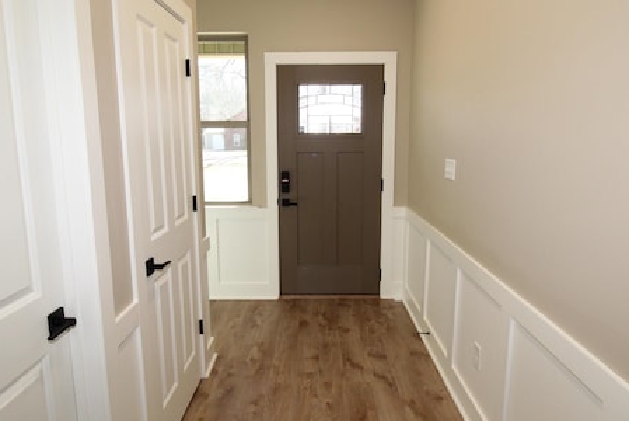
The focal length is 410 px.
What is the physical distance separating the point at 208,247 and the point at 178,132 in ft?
2.62

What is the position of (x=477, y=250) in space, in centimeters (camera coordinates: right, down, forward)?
(82, 20, 208)

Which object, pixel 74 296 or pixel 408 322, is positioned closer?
pixel 74 296

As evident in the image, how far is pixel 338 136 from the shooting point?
11.8ft

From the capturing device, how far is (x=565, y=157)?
52.6 inches

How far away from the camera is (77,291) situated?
1.26 meters

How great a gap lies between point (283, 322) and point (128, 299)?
77.1 inches

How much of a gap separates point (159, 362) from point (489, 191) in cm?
170

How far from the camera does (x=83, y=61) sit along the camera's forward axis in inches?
46.7

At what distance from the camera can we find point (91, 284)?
1.26 metres

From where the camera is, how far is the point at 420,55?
3.20m

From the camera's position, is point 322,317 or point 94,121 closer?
point 94,121

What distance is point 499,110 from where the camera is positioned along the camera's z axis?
1.83 metres

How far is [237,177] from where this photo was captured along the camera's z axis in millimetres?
3733

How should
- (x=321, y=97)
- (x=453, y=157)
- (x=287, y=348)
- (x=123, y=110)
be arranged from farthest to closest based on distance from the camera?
(x=321, y=97), (x=287, y=348), (x=453, y=157), (x=123, y=110)

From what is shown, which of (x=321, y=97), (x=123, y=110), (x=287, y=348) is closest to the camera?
(x=123, y=110)

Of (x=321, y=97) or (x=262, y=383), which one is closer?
(x=262, y=383)

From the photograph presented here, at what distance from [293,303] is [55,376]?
101 inches

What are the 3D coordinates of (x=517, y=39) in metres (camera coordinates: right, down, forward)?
(0.82, -0.68, 1.66)

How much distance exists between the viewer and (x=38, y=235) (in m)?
1.14

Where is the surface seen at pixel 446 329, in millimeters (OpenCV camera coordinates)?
(822, 740, 2571)

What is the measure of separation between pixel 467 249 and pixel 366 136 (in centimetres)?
166

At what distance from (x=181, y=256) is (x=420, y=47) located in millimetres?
2404
